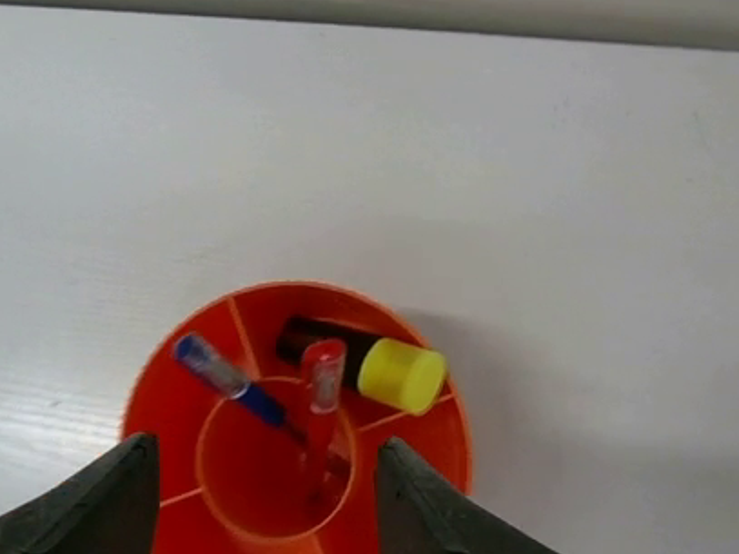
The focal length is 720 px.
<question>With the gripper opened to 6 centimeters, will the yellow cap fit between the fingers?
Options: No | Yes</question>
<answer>Yes</answer>
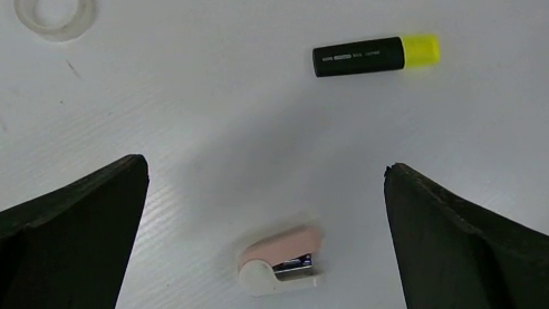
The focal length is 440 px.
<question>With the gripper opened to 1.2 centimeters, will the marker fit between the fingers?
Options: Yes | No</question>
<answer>No</answer>
